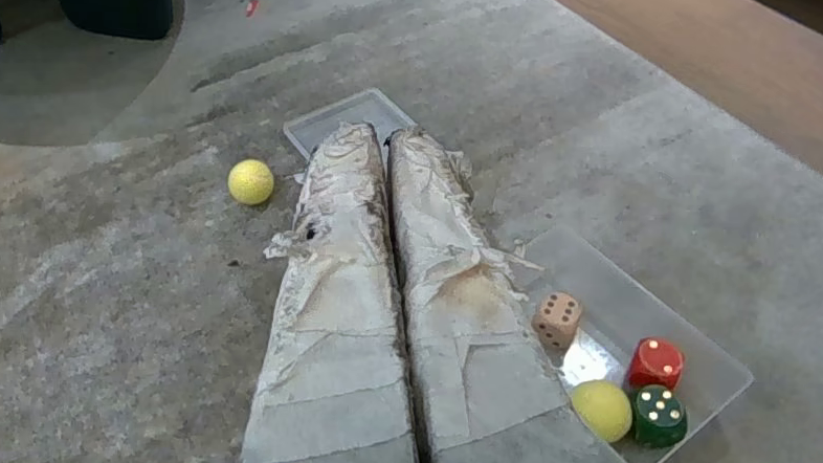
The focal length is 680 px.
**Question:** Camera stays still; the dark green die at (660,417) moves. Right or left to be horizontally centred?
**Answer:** Left

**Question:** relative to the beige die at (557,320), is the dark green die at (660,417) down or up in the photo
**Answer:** Down

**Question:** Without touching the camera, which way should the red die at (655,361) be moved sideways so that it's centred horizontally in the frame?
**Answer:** Left

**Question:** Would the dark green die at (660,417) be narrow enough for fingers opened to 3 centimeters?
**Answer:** No

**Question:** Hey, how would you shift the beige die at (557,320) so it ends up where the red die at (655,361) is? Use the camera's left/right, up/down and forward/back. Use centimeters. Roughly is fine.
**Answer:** Right: 9 centimeters, then down: 4 centimeters, then back: 5 centimeters

